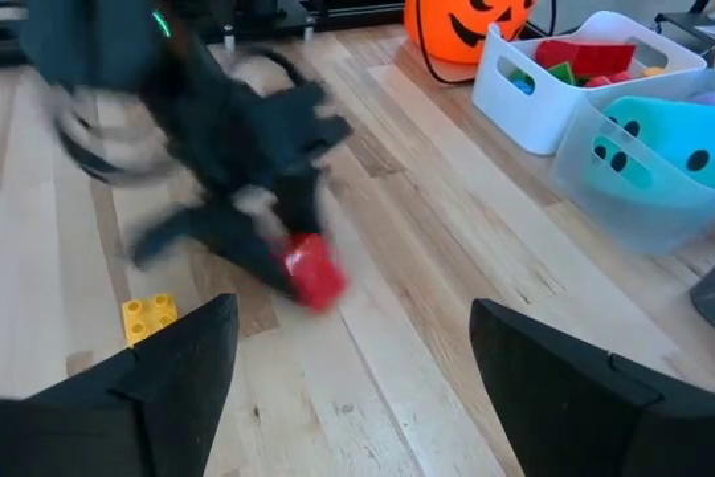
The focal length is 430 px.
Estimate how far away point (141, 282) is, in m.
0.31
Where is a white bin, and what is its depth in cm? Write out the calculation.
Position in the image: (657, 213)
Opposite edges: (609, 232), (658, 155)
Size in pixels = √((658 − 609)² + (232 − 155)²) = 91 px
Real size ≈ 7.7 cm
Distance = focal length × real size ÷ size in pixels = 430 × 7.7 ÷ 91 = 36.4 cm
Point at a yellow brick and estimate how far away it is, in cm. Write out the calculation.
Position in the image: (148, 313)
Opposite edges: (125, 325), (175, 309)
Size in pixels = √((175 − 125)² + (325 − 309)²) = 52 px
Real size ≈ 3.1 cm
Distance = focal length × real size ÷ size in pixels = 430 × 3.1 ÷ 52 = 25.6 cm
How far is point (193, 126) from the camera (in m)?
0.26
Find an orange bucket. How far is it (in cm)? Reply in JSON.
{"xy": [457, 20], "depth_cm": 50.3}
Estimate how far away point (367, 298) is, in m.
0.31
